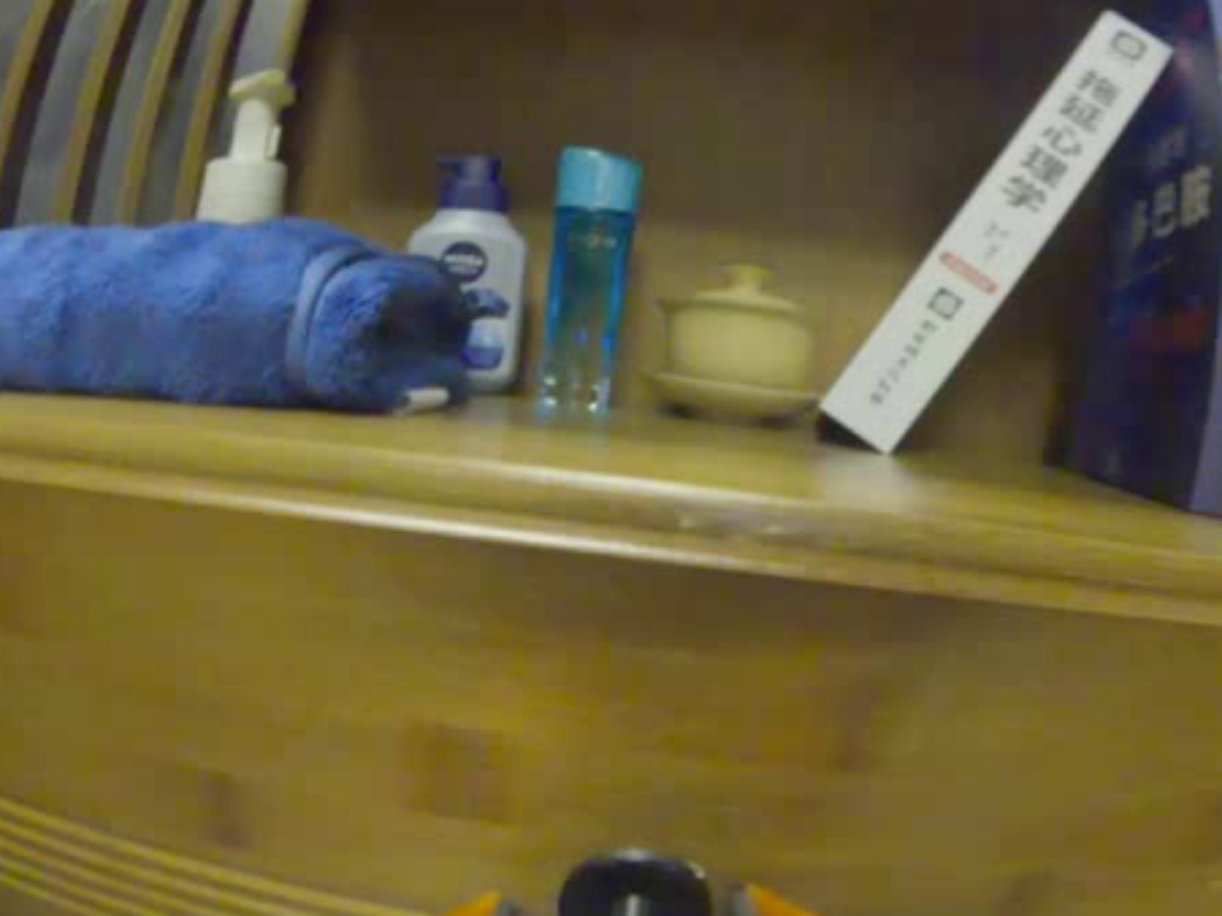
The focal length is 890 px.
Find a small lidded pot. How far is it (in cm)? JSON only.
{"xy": [741, 334], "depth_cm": 36.3}
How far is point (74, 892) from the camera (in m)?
0.156
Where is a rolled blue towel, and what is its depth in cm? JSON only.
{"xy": [177, 313], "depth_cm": 20.1}
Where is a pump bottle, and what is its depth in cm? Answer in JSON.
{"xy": [247, 153], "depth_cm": 36.7}
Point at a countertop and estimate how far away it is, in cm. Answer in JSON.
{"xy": [743, 494], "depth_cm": 14.9}
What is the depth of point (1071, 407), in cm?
43.8
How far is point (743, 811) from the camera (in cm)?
14.9
